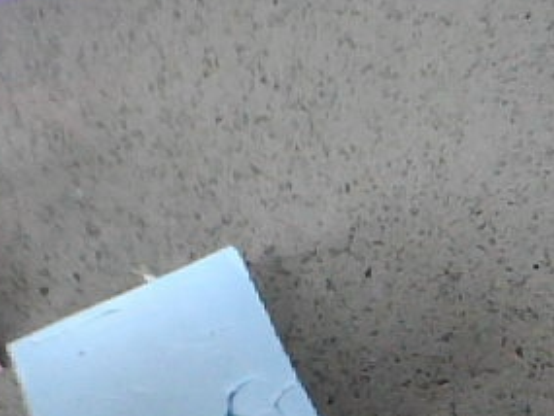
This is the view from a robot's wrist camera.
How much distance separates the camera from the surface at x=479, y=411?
0.291 m
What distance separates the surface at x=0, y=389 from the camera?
0.301 m
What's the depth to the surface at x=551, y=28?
0.351 m
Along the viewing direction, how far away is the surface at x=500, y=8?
0.356 m
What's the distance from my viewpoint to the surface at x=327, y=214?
0.321 m
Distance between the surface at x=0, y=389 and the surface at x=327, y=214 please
0.115 m
